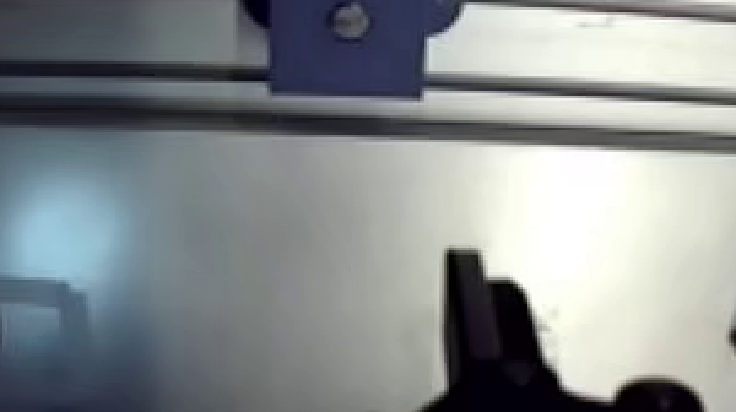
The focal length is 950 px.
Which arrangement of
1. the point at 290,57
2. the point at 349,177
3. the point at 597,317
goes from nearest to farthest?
the point at 290,57 → the point at 349,177 → the point at 597,317

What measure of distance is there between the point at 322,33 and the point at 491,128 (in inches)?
5.32

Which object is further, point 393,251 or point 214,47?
point 393,251

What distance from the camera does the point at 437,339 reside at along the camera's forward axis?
0.575 meters

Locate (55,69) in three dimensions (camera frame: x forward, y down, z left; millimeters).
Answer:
(519, -78, 181)

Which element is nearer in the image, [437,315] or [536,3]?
[536,3]

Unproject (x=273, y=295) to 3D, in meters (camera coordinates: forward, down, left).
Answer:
(0.564, 0.054, 0.057)

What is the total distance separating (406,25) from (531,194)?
15.0cm

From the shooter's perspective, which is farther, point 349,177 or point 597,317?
point 597,317

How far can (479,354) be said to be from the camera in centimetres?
13.0

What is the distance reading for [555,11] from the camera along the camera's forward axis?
1.628ft

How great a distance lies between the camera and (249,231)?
21.49 inches

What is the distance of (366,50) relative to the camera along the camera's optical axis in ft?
1.430

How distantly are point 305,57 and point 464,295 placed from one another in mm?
309

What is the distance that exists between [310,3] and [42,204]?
0.727ft

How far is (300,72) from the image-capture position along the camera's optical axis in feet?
1.446

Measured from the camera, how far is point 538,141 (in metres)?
0.521

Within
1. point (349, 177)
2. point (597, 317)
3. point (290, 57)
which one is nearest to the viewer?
point (290, 57)

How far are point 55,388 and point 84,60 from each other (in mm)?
227

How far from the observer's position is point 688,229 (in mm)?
540

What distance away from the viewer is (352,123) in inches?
20.61

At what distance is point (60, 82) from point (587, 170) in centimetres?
30.6

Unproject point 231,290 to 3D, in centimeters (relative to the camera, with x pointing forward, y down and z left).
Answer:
(56.3, 5.1, 8.2)
